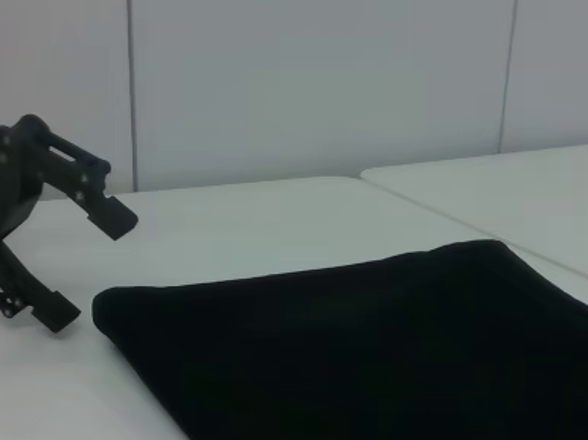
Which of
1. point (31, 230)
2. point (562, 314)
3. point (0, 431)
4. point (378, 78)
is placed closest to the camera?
point (0, 431)

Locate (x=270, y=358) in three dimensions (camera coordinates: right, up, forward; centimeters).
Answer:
(-1.2, -6.8, 44.9)

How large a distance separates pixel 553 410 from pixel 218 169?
463 millimetres

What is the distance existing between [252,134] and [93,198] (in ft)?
1.223

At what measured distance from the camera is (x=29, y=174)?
45.2 centimetres

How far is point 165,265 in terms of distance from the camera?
59.6cm

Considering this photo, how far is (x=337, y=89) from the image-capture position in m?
0.848

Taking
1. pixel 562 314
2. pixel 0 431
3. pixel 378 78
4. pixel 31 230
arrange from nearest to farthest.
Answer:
pixel 0 431, pixel 562 314, pixel 31 230, pixel 378 78

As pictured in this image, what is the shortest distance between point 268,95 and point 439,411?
18.23 inches

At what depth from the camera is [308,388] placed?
422 mm

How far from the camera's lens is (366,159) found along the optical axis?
887 mm

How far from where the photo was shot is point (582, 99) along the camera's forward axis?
989 mm

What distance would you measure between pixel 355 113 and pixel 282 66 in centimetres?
9.1

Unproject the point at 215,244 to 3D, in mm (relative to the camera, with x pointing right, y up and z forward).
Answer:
(-55, -17, 641)

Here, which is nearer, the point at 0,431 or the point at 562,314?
the point at 0,431

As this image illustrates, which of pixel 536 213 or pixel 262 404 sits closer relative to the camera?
pixel 262 404

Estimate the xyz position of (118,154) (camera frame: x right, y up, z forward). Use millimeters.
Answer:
(-147, 55, 773)

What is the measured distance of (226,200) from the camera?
29.91 inches

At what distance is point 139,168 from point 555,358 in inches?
16.82

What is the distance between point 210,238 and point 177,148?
0.162 meters

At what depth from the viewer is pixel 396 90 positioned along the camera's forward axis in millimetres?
878

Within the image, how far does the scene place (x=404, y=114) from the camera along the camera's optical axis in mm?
891
